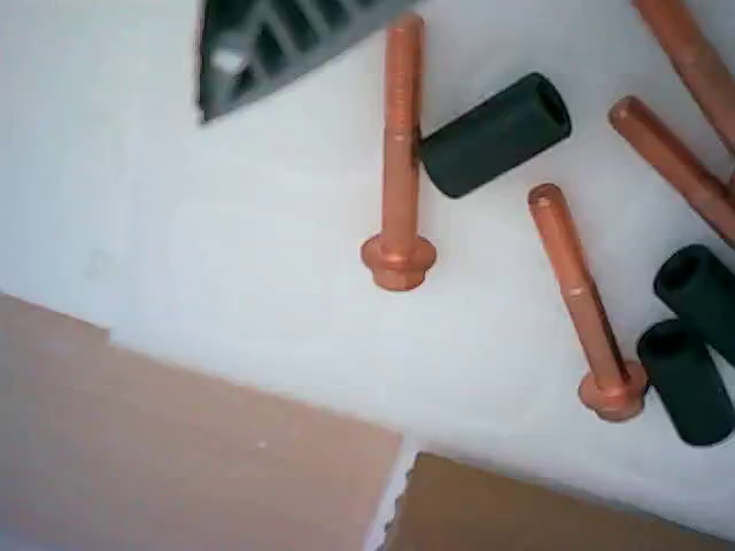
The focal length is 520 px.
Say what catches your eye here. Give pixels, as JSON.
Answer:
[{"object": "sleeve", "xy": [494, 131]}]

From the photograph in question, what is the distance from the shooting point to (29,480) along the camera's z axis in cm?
22.4
